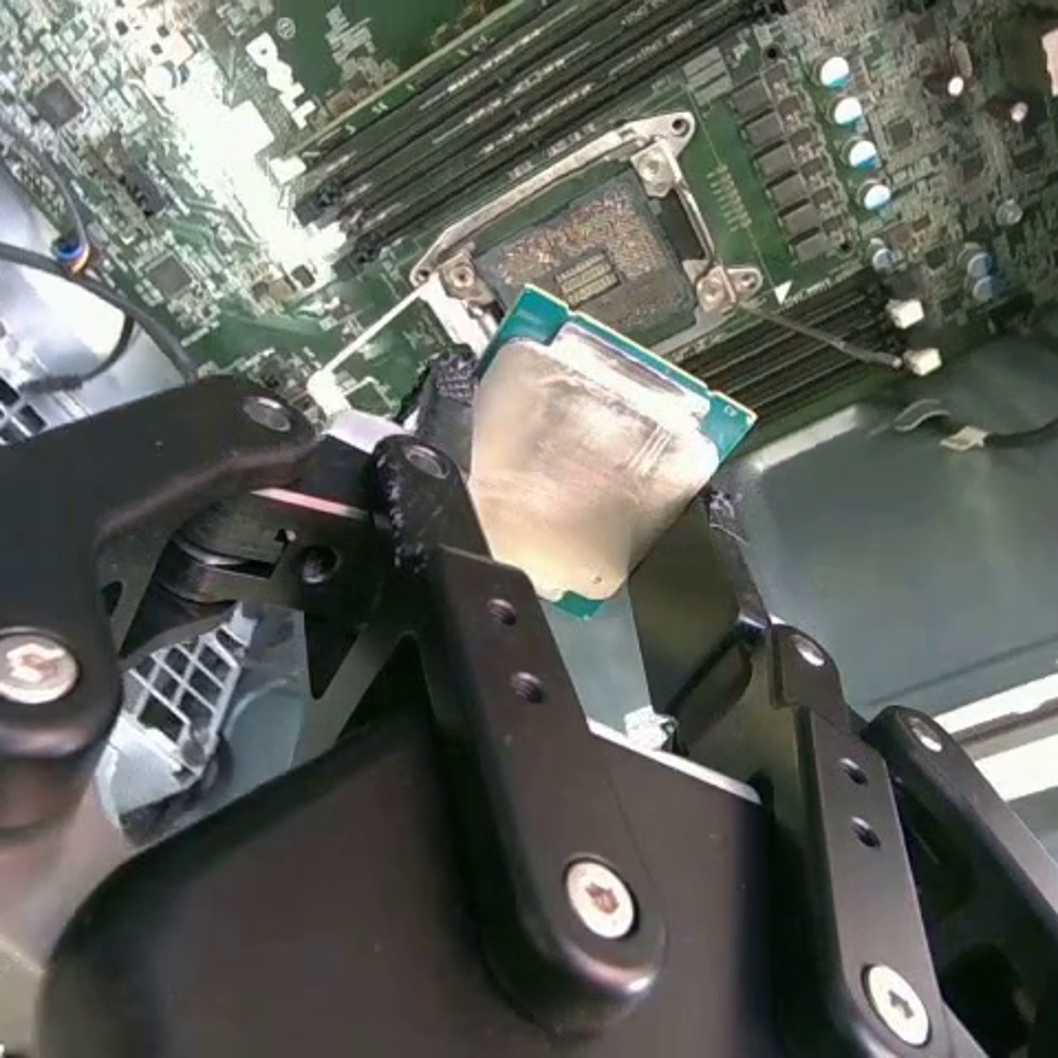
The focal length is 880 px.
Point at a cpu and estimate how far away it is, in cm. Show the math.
Position in the image: (613, 408)
Endpoints: (473, 401), (671, 517)
Apparent size = √((671 - 473)² + (517 - 401)²) = 229 px
Real size ≈ 4.0 cm
Distance from the camera = focal length · real size / apparent size = 880 · 4.0 / 229 = 15.4 cm
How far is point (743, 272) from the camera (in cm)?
29.0
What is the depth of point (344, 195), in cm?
27.3
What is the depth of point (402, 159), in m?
0.269
